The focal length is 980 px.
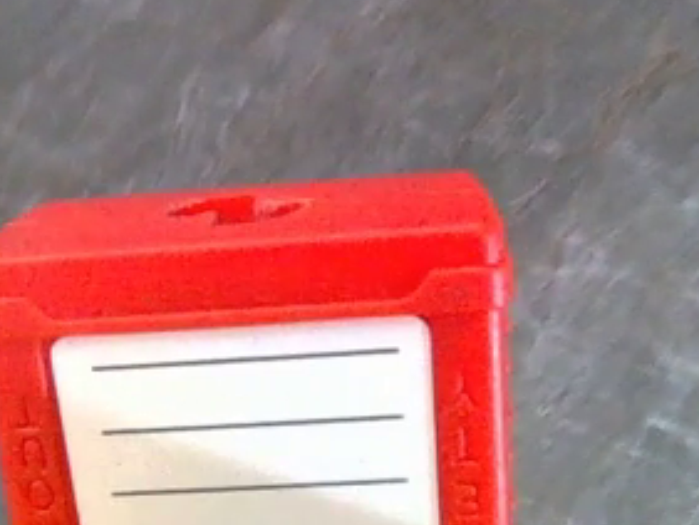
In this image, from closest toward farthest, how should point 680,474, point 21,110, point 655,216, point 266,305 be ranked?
point 266,305
point 680,474
point 655,216
point 21,110

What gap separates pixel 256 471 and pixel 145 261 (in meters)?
0.018

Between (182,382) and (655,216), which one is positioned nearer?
(182,382)

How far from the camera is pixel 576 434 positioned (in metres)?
0.191

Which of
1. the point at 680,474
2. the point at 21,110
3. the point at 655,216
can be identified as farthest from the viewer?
the point at 21,110

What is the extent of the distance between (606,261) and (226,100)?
0.306 ft

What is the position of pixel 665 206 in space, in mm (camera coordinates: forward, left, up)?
(210, -66, 12)

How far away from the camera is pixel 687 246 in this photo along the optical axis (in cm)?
20.6

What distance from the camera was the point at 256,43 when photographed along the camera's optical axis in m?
0.236

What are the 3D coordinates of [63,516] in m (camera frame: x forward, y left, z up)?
(0.072, 0.022, -0.019)

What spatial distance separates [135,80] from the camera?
234mm

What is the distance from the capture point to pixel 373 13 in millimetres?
237

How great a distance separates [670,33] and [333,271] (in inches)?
7.24

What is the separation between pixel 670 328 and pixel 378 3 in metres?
0.103

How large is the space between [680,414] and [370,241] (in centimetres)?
14.1

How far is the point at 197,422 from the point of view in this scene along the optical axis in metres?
0.070

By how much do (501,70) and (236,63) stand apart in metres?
0.062

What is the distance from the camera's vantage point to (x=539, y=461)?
0.189m

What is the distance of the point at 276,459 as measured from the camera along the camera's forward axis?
0.071 metres

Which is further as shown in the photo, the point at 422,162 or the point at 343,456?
the point at 422,162

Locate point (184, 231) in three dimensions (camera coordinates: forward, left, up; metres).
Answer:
(0.071, 0.012, 0.002)

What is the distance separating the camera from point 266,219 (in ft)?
0.240
